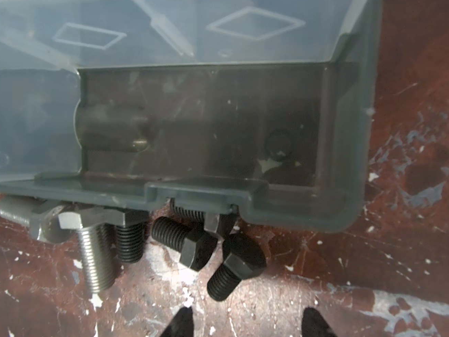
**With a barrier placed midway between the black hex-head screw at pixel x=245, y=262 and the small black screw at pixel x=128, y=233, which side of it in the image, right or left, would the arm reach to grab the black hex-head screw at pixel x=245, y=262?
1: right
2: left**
1: right

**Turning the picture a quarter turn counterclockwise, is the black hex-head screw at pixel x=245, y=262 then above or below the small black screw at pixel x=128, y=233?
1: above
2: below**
1: above

